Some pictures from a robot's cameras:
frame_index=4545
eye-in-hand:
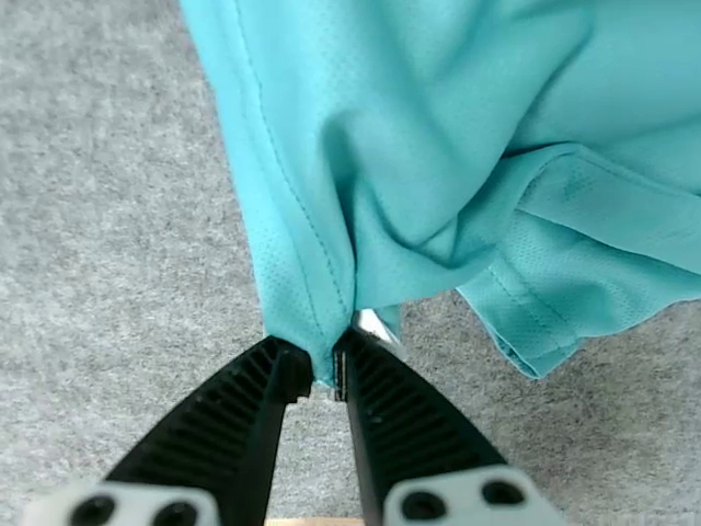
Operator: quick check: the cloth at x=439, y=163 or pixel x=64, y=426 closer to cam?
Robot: the cloth at x=439, y=163
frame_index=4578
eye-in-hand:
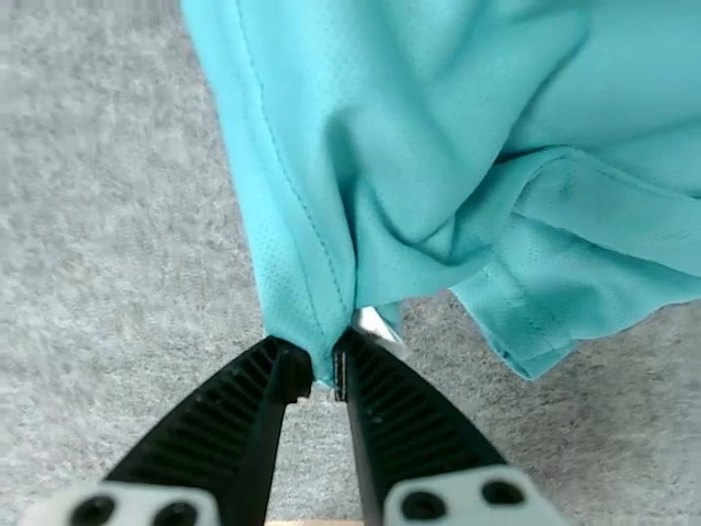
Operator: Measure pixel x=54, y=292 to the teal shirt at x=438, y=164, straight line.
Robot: about 134 mm
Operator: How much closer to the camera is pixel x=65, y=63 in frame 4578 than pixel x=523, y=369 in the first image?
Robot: 26 mm
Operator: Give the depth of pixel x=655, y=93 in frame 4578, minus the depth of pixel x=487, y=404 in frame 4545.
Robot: -71 mm
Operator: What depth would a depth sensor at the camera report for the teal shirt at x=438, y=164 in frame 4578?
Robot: about 117 mm
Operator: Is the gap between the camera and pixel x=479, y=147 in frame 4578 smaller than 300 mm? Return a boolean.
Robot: true
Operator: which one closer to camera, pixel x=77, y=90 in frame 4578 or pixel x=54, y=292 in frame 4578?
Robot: pixel x=77, y=90 in frame 4578
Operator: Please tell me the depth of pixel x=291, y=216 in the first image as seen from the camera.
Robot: about 118 mm
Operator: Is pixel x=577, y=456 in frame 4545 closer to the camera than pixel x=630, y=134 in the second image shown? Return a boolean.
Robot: false
